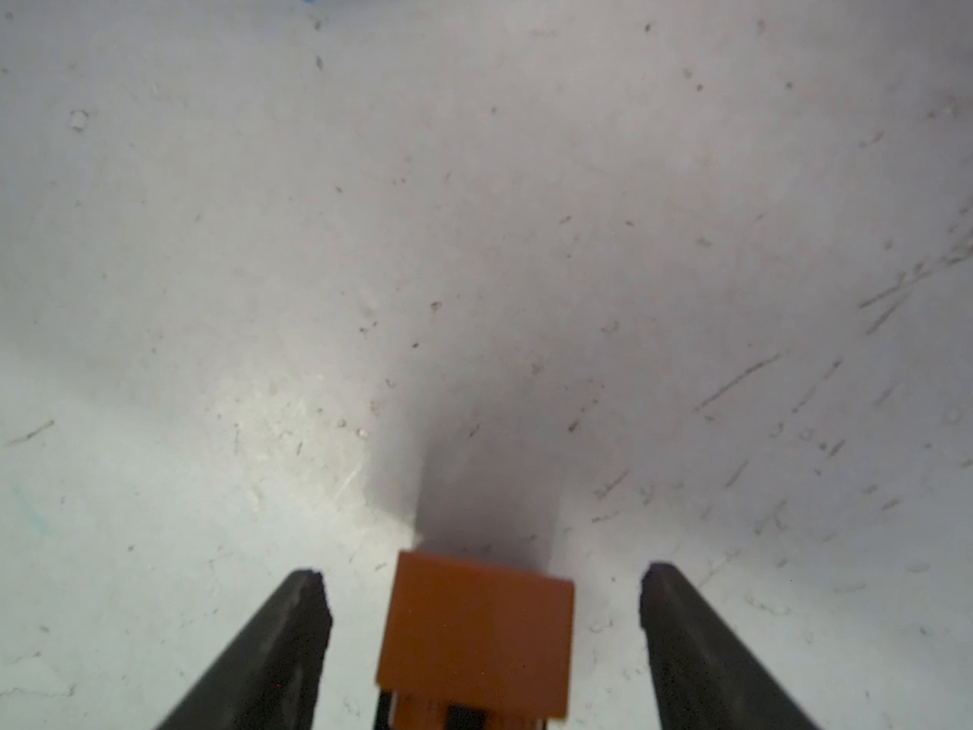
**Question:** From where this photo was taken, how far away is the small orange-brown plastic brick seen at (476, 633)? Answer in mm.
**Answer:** 90mm.

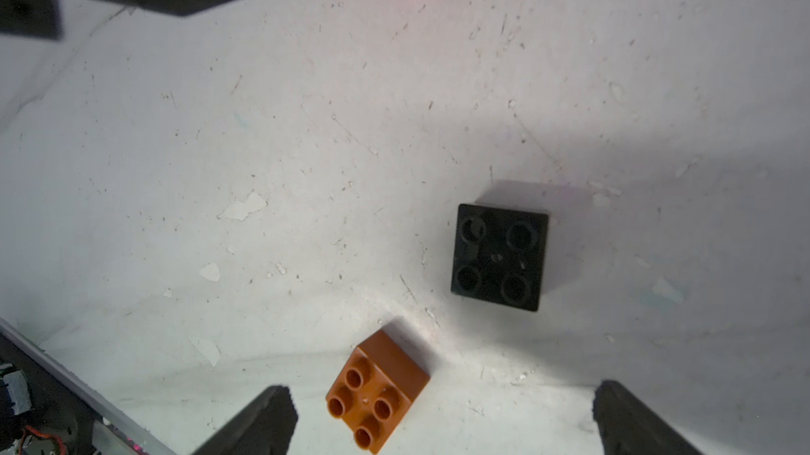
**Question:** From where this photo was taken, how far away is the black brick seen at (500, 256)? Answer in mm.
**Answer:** 112mm.

